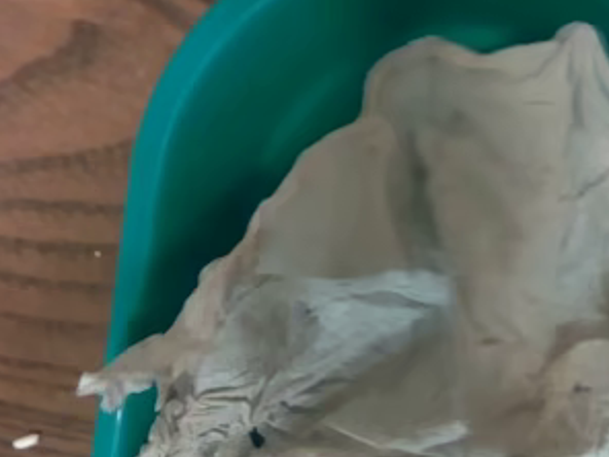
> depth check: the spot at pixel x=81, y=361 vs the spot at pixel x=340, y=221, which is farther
the spot at pixel x=81, y=361
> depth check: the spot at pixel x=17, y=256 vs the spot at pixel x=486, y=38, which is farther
the spot at pixel x=17, y=256
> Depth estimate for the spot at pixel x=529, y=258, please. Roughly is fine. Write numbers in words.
eighty-nine millimetres
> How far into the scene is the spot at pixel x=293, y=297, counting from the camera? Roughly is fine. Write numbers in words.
ninety-seven millimetres
